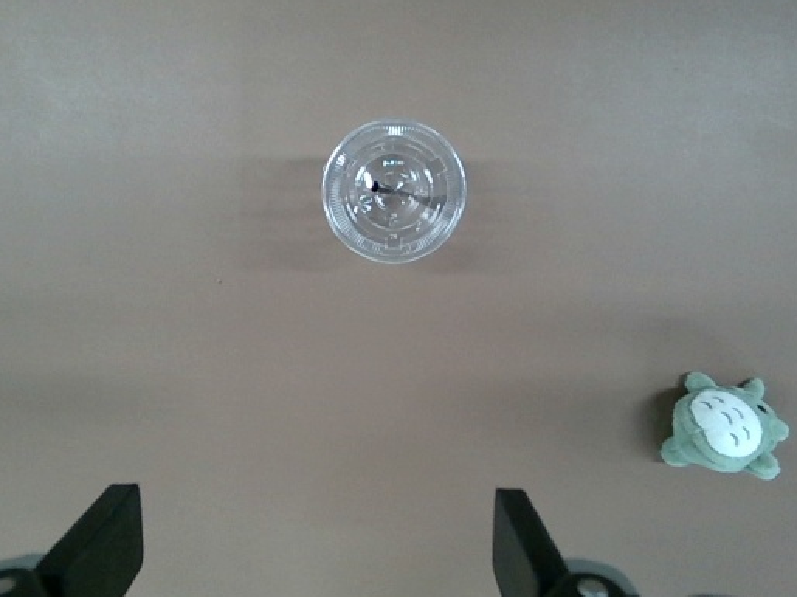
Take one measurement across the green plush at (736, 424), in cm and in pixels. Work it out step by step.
Physical size ≈ 11.3 cm
Edge pixels: (674, 416), (789, 432)
Apparent size = √((789 − 674)² + (432 − 416)²) = 116 px
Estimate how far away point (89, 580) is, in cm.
12.1
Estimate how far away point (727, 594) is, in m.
0.630
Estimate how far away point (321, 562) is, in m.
0.624
